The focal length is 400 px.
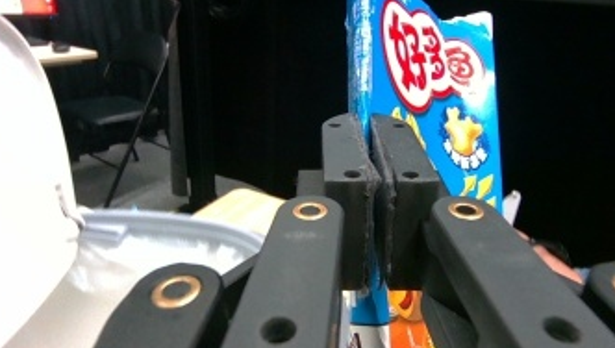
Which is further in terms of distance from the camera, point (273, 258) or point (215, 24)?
point (215, 24)

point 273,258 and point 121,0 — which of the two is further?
point 121,0

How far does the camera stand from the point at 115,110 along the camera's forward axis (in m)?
1.97

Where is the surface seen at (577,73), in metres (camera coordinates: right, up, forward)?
(0.694, 0.260, 0.975)

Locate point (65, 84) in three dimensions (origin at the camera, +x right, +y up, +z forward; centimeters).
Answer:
(-123.8, 46.4, 212.9)

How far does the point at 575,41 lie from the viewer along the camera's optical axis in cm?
95.4

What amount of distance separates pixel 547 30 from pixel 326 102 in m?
0.69

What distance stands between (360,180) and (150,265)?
0.20 metres

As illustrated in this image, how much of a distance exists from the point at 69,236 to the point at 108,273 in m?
0.03

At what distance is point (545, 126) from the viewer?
1.05 meters

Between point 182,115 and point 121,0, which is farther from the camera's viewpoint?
point 121,0

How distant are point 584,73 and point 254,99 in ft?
3.51

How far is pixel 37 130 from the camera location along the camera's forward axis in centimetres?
21.8

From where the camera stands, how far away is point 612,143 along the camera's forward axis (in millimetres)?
991

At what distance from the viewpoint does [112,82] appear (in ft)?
7.59

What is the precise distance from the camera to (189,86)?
1565 millimetres

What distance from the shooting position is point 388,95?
0.428 feet
